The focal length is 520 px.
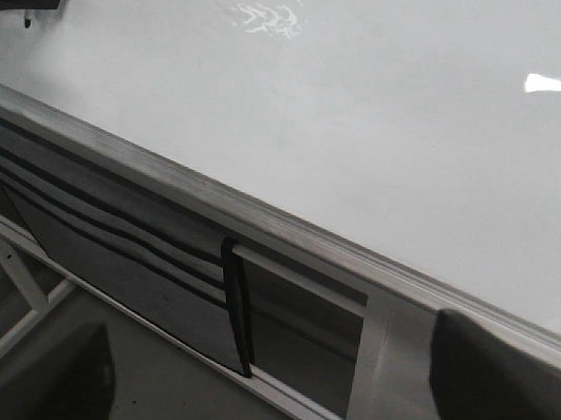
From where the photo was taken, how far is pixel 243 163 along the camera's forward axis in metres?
0.357

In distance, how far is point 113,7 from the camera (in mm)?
387

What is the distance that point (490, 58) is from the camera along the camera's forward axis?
0.899 feet

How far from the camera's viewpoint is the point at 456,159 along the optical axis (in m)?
0.290

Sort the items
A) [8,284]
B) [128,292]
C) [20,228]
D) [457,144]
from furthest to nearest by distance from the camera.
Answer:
[8,284]
[20,228]
[128,292]
[457,144]

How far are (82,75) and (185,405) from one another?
2.896ft

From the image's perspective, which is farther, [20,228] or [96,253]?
[20,228]

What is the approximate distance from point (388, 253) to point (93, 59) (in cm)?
27.0

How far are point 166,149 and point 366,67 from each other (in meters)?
0.162

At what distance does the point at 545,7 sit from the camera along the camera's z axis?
0.848ft

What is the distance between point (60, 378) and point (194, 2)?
1.039ft

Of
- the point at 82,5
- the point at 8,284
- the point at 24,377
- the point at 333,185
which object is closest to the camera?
the point at 24,377

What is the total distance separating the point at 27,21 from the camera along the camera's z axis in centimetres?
43.3

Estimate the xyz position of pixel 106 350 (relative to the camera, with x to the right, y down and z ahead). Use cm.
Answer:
(-3.6, 2.9, 10.6)

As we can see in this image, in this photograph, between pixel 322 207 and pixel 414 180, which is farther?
pixel 322 207

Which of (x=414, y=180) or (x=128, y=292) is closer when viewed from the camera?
(x=414, y=180)

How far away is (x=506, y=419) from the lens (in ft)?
0.274

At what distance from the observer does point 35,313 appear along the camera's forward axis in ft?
3.917

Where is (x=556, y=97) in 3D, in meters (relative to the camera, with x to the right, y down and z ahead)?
(0.138, -0.056, 0.263)

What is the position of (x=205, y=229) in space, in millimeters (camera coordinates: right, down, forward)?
(-71, 18, 485)

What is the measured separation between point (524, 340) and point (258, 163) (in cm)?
19.2

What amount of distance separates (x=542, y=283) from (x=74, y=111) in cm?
36.0

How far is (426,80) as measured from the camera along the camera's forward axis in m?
0.291
